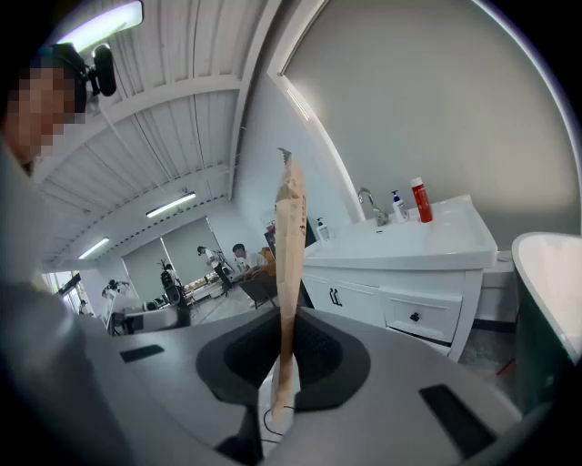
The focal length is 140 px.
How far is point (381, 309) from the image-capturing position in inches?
18.86

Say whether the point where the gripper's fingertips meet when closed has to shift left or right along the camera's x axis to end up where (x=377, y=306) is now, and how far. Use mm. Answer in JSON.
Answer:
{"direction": "right", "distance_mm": 384}

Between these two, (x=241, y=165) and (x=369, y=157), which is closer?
(x=369, y=157)

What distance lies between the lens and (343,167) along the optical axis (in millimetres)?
1046

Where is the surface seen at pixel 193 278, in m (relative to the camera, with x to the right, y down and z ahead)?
(-2.792, 1.226, 3.424)

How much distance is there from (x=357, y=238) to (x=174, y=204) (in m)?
3.301

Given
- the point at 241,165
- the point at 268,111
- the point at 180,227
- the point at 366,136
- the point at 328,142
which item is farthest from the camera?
the point at 180,227

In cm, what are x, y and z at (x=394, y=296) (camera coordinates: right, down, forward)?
(38.1, 21.7, 40.8)

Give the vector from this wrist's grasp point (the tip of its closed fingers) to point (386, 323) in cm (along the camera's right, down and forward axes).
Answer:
(42.7, 32.2, 35.6)

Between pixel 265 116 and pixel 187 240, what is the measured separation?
3781mm

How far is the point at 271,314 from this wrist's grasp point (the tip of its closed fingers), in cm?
2.0

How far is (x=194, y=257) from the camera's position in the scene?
137.63 inches

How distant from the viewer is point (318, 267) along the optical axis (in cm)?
78.0

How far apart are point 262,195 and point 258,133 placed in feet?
3.165

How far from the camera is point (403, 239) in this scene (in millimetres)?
460

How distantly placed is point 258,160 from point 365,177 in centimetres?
154.8

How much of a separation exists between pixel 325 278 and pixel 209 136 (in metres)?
2.595

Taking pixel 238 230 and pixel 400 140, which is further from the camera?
pixel 238 230

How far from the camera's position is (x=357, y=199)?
1.067m

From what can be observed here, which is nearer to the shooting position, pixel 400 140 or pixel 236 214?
pixel 400 140

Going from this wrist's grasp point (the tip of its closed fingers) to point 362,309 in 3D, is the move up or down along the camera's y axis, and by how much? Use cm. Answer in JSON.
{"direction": "down", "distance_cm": 30.7}

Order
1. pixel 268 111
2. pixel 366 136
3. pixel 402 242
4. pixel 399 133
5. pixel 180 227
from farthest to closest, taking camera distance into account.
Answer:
pixel 180 227 > pixel 268 111 > pixel 366 136 > pixel 399 133 > pixel 402 242

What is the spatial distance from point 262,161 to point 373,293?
197.6cm

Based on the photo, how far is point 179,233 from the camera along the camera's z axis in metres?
3.405

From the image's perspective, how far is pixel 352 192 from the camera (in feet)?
3.495

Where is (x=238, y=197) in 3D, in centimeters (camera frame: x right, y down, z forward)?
(-143.1, -111.0, 365.5)

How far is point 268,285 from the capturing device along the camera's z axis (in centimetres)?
143.5
